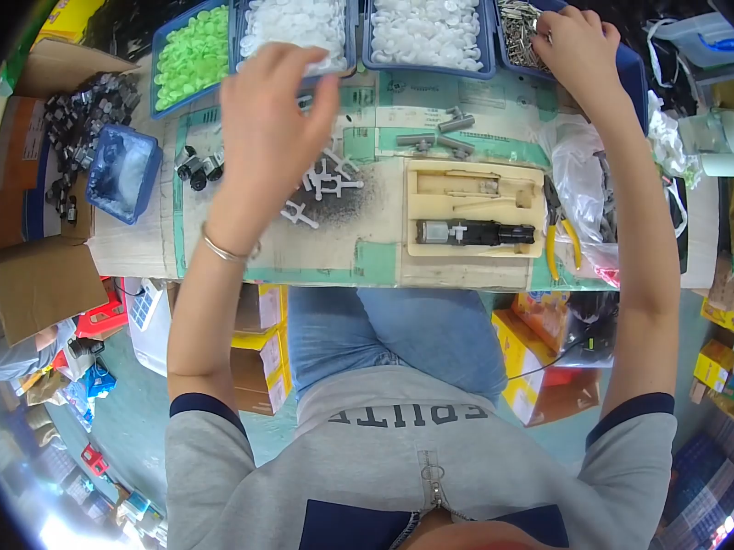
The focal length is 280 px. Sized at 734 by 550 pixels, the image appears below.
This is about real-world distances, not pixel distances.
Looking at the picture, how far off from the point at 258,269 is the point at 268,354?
0.446m

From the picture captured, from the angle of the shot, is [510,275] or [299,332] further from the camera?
[299,332]

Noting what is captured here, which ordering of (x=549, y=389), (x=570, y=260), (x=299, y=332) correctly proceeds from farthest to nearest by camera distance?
(x=549, y=389) > (x=299, y=332) > (x=570, y=260)

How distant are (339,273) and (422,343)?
0.137m

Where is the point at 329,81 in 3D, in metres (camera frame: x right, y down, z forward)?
(-0.029, -0.142, 0.171)

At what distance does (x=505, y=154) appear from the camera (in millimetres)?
246

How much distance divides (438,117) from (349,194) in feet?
0.396

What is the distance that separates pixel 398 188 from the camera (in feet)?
0.869

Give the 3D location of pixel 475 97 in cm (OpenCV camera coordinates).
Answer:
(11.1, -18.5, 23.6)

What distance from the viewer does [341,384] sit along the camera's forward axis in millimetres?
358

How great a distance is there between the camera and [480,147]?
247 mm

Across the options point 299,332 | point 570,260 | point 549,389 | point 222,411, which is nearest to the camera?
point 222,411

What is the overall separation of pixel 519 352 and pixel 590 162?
2.149ft

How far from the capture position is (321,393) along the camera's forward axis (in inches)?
14.41

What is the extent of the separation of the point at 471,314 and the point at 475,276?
0.267ft

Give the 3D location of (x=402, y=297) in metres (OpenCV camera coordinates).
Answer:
(0.040, 0.025, 0.322)

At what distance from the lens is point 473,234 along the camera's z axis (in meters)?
0.250

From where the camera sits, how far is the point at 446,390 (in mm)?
336

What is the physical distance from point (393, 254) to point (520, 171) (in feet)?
0.508

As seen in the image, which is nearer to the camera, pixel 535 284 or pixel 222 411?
pixel 222 411

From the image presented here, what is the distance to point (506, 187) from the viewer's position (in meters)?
0.242

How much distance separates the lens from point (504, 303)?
0.954m

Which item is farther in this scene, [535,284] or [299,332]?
[299,332]
